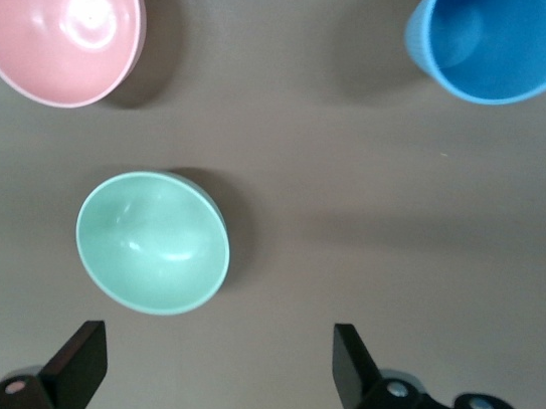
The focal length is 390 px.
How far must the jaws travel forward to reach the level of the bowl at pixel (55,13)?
0.183 m along the approach axis.
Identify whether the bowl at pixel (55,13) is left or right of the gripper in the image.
From what I can see, left.
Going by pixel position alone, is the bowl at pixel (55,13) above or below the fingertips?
The bowl at pixel (55,13) appears above the fingertips in the image.
